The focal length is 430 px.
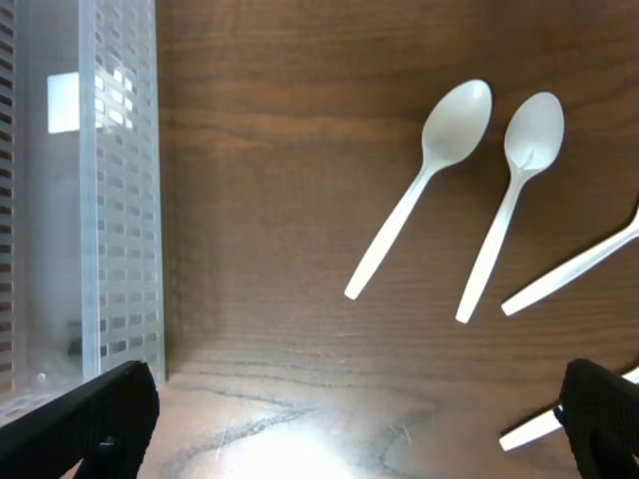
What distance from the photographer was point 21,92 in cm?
33.2

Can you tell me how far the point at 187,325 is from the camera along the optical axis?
30.7 cm

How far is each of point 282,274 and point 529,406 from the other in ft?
0.60

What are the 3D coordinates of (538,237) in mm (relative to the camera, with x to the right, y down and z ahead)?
(147, -1, 278)

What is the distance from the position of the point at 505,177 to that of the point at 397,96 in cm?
9.4

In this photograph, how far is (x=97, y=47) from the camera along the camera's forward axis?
0.818ft

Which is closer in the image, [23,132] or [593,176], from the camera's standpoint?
[593,176]

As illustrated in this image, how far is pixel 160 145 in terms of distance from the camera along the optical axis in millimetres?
322

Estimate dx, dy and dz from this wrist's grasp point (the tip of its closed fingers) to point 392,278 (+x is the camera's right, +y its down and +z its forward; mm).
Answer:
(43, -8, 195)

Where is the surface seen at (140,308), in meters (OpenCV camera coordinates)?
(-0.109, 0.042, 0.273)

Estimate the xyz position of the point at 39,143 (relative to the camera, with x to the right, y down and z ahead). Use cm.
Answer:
(-20.4, -7.1, 32.8)

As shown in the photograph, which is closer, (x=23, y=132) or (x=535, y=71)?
(x=535, y=71)

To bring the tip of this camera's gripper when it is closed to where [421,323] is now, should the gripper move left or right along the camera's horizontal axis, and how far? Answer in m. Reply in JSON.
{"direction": "right", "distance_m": 0.062}

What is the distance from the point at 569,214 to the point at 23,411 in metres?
0.37

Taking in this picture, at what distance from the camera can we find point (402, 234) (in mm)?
292

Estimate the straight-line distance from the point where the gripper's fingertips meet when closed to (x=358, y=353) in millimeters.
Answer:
200

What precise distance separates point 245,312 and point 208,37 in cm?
20.4

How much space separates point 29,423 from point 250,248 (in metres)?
0.24

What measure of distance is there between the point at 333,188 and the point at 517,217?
0.414ft

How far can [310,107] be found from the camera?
30.9 cm

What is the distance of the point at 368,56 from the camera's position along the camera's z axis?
30.7cm

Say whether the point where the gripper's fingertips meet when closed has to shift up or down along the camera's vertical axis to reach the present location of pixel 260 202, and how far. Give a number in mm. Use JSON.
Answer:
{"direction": "up", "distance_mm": 60}

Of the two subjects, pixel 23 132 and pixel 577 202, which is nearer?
pixel 577 202

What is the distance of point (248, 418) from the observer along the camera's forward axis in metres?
0.30

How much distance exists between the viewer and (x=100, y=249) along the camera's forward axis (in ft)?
0.77
